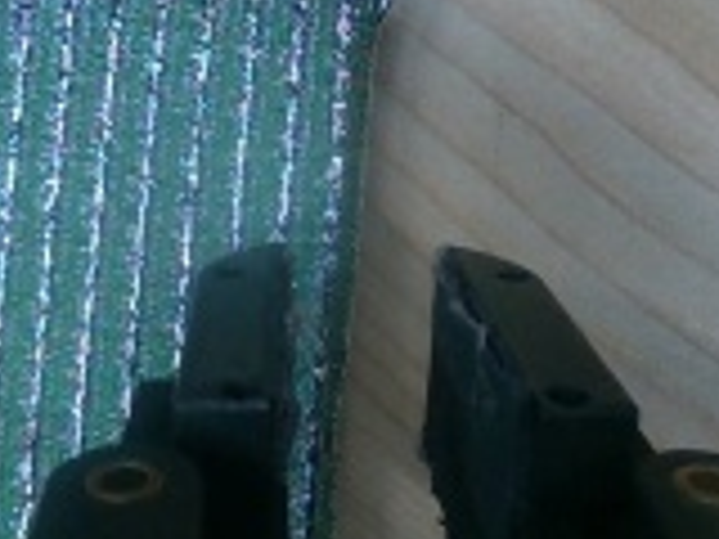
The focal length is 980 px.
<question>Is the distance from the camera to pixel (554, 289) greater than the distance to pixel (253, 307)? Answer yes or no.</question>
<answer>Yes</answer>
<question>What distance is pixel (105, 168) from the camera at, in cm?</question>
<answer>13.7 cm</answer>
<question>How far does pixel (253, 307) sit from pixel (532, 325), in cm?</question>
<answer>2.5 cm</answer>
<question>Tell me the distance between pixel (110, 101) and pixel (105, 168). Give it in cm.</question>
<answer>1.0 cm</answer>
